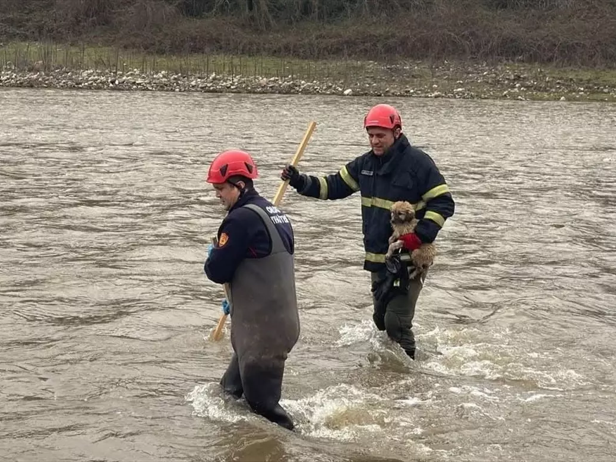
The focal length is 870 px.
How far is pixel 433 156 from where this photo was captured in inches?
847

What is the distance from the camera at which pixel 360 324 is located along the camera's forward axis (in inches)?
366

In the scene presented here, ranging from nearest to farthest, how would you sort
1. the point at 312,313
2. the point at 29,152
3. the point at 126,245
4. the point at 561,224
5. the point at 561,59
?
the point at 312,313 < the point at 126,245 < the point at 561,224 < the point at 29,152 < the point at 561,59

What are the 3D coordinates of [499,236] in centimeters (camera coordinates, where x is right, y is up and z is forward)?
(299, -8, 1361)

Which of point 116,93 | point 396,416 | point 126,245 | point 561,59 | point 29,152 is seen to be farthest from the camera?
point 561,59

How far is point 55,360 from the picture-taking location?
26.2 ft

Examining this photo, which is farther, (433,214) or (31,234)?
(31,234)

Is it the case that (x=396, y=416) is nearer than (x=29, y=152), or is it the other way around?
(x=396, y=416)

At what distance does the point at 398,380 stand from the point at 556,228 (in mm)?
7459

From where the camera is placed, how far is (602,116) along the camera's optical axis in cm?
3114

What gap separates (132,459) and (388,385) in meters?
2.42

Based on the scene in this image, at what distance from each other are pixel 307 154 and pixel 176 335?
42.1ft

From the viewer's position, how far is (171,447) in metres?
6.22

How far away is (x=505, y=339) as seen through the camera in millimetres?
8963

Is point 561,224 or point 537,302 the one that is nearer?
point 537,302

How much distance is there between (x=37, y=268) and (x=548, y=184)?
11.1 metres

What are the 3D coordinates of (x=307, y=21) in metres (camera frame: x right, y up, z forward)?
(-0.04, 13.59, 56.76)

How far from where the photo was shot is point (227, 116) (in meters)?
29.2

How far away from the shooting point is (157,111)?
29726 mm

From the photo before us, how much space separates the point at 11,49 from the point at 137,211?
38472 millimetres

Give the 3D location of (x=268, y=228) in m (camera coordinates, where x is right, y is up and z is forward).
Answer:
(-0.27, 0.01, 5.91)

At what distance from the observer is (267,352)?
6.17 meters

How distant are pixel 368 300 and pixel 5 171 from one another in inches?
392
